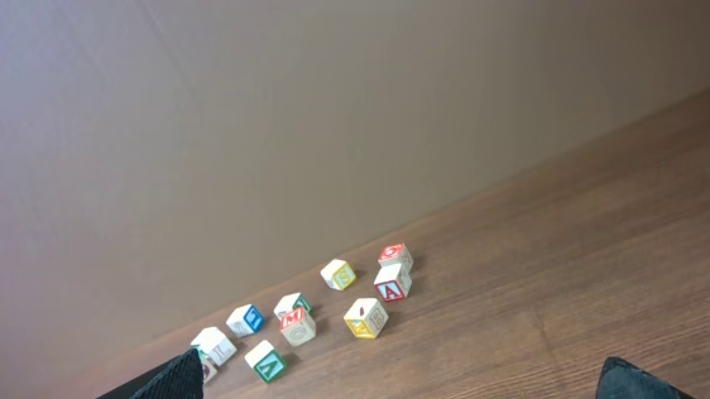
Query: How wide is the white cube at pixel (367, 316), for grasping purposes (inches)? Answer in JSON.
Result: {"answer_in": 1.6}
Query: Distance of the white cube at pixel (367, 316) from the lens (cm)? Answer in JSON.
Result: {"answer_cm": 42.1}
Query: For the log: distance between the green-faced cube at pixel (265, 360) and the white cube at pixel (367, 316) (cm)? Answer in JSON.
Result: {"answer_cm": 12.5}
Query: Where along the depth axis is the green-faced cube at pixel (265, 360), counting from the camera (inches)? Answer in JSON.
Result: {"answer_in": 17.4}
